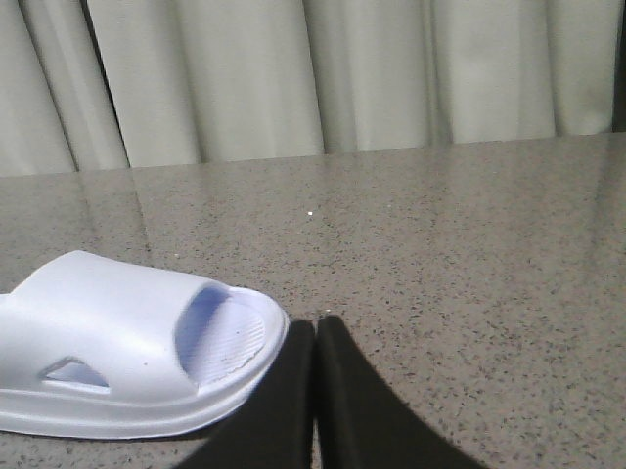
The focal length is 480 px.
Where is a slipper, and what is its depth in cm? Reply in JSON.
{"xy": [118, 349], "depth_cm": 21.0}
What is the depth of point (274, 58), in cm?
58.3
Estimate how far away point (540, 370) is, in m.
0.230
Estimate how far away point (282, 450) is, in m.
0.065
